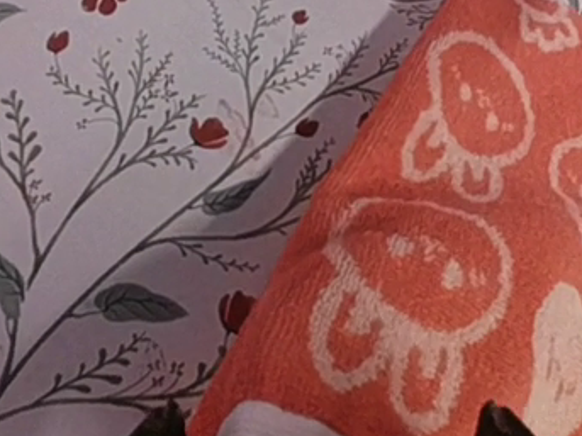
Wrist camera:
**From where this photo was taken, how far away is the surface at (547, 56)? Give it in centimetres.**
19.9 cm

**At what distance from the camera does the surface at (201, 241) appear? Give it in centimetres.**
15.6 cm

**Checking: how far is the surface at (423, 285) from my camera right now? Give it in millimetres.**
127 mm

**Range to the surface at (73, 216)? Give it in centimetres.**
14.7 cm

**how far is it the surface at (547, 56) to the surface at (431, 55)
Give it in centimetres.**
5.9 cm

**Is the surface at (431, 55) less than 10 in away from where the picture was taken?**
yes

